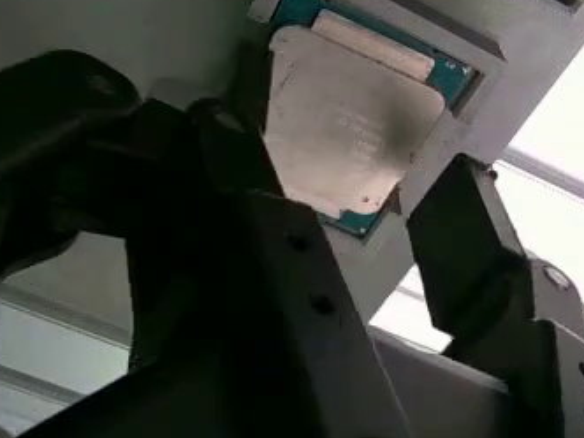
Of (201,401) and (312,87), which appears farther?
(312,87)

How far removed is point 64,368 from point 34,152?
0.175 meters

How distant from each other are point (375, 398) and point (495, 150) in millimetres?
121

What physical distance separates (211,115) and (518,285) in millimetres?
60

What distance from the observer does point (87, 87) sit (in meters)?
0.105

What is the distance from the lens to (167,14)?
0.163 metres

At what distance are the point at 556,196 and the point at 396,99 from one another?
6.6cm

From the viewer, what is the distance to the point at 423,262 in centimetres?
15.1

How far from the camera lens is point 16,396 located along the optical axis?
26.0cm

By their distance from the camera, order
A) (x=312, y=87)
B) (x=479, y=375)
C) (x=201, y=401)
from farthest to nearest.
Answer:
(x=312, y=87) → (x=479, y=375) → (x=201, y=401)

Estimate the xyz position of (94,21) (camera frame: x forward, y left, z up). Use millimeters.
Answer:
(165, 48, 47)

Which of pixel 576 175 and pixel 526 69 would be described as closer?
pixel 526 69

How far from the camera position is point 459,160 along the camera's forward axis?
0.496 ft

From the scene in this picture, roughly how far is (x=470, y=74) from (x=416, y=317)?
94mm

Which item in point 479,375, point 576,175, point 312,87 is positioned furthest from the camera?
point 576,175

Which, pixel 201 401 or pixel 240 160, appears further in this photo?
pixel 240 160

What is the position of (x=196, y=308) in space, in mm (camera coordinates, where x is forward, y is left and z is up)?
(94, 13, -12)

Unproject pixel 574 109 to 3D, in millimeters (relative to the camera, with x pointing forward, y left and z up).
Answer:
(178, -74, 28)

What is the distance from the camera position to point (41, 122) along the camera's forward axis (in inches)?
3.71

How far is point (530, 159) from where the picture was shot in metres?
0.188

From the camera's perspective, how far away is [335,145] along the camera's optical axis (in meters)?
0.165

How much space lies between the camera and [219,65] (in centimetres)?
17.0

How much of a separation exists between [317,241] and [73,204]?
0.038 metres
